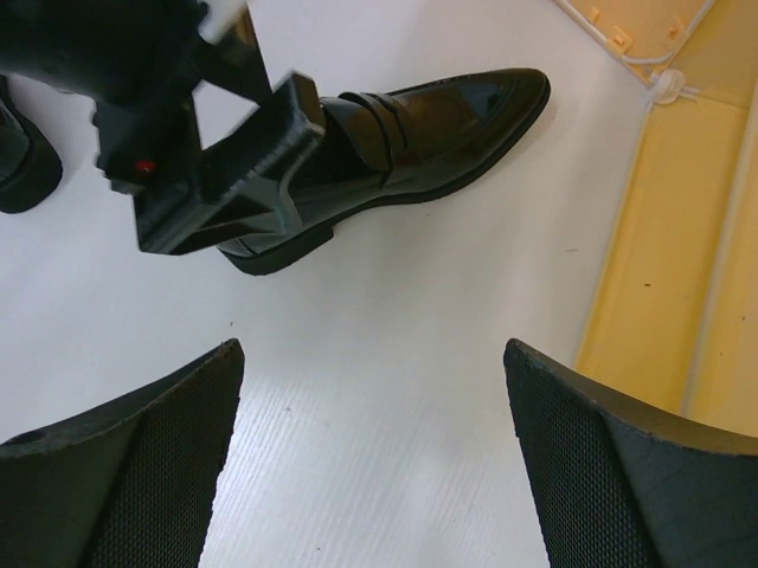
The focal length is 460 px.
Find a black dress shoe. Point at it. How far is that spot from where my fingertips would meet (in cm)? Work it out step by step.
Where the fingertips would meet: pixel (370, 349), depth ≈ 14.9 cm
Black dress shoe: pixel (415, 144), depth ≈ 34.6 cm
Ahead = object depth - fingertip depth = 34.6 - 14.9 = 19.7 cm
Right of the fingertips ≈ 3.1 cm
Down from the fingertips ≈ -12.6 cm
Total distance = sqrt(ahead^2 + right^2 + down^2) = sqrt(19.7^2 + 3.1^2 + (-12.6)^2) = 23.6 cm
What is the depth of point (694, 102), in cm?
40.9
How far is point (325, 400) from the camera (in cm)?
35.3
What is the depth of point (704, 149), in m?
0.395
